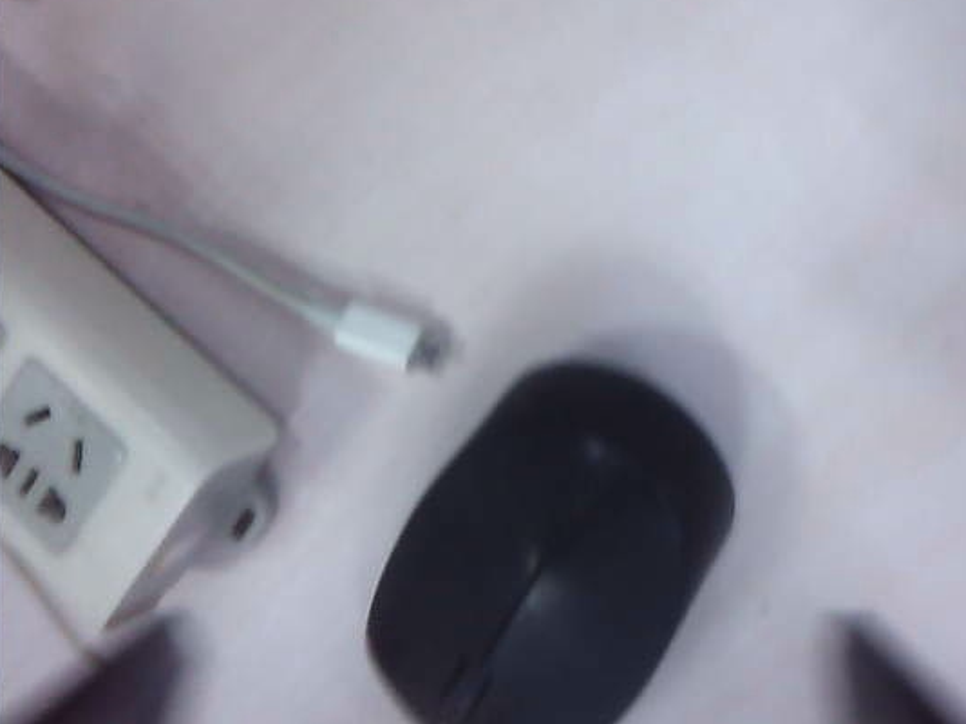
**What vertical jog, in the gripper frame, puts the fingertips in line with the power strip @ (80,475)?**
0.050 m down

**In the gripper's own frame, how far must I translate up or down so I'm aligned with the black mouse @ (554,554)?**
0.045 m down

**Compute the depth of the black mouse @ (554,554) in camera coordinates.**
0.163 m

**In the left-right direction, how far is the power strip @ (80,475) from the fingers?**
0.108 m left

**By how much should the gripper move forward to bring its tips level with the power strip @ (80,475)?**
0.081 m

